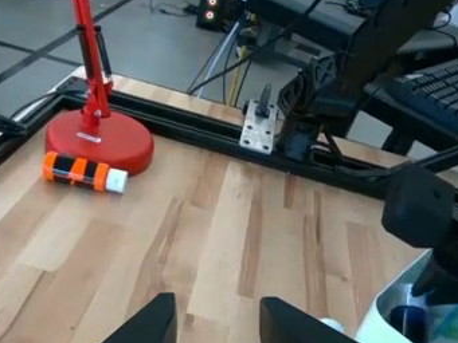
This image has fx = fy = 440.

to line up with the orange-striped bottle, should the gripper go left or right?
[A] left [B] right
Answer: [A] left
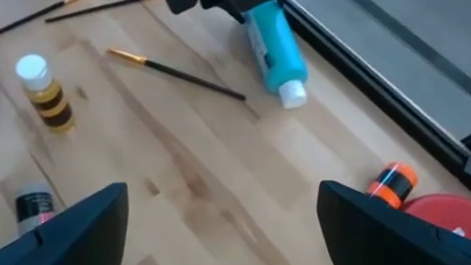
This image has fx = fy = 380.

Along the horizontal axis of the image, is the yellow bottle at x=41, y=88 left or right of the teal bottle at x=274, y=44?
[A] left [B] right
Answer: [A] left
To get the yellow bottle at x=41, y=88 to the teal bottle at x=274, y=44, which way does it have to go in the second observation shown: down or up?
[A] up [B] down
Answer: [A] up
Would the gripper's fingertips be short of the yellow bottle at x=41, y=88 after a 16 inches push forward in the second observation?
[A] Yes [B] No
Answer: [B] No
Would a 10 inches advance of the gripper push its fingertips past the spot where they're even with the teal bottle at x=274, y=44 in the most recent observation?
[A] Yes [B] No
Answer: [B] No
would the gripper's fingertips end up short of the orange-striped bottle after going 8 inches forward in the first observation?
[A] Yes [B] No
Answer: [A] Yes
